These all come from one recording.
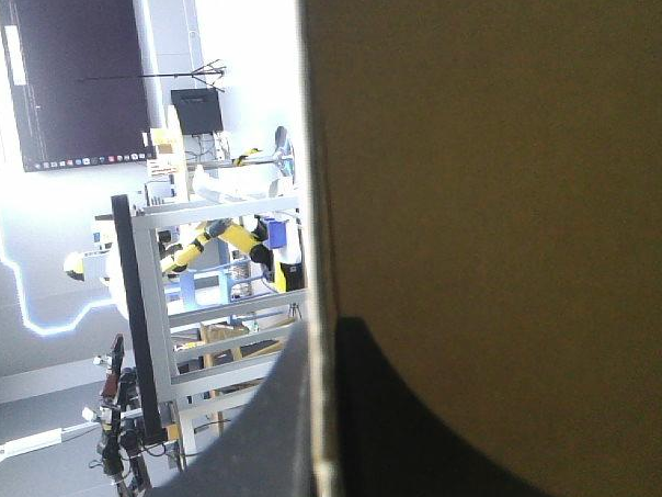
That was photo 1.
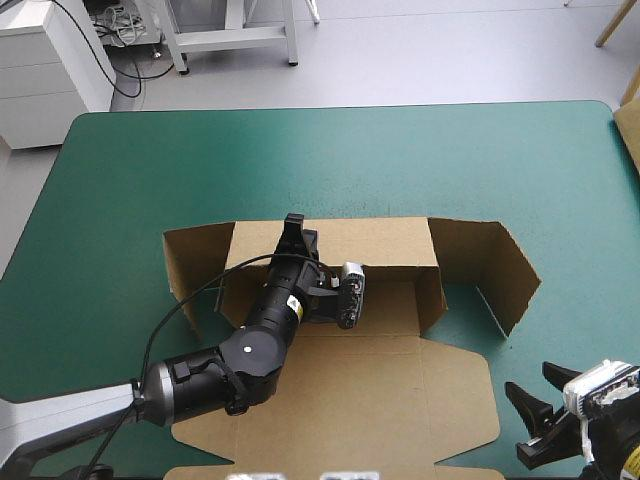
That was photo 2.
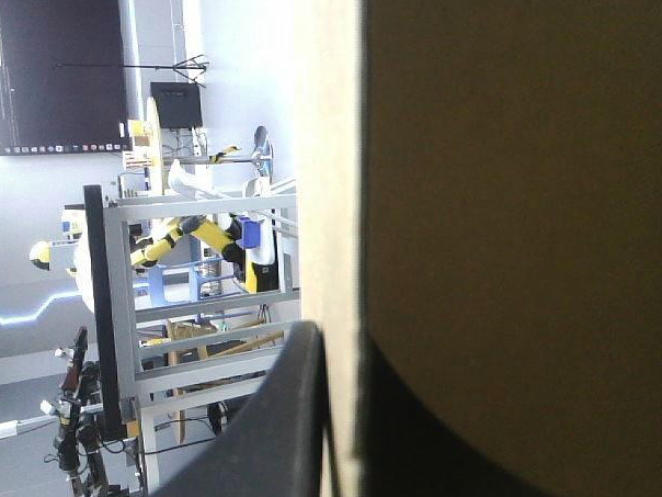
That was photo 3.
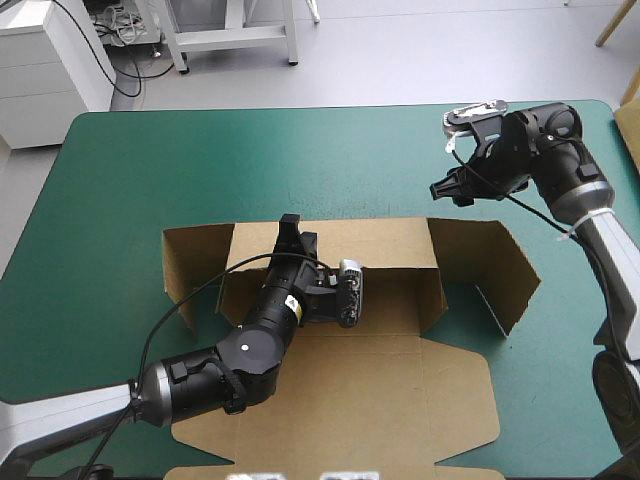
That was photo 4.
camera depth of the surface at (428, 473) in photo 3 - 7 cm
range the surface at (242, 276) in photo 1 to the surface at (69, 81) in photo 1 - 268 cm
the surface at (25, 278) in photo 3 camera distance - 512 cm
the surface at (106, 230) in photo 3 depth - 180 cm
